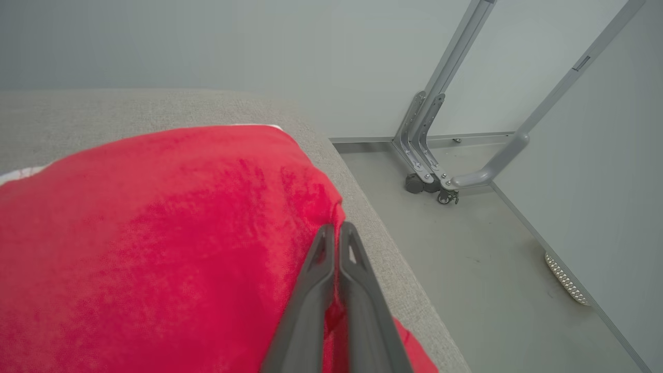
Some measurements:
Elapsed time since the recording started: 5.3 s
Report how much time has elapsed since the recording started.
5.3 s
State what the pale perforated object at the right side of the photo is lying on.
It is lying on the grey floor, next to the panel on the right.
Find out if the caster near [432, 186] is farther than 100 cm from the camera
no
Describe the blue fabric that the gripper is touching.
The fabric at the gripper is red, not blue.
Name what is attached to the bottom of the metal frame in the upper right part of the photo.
Black caster wheels
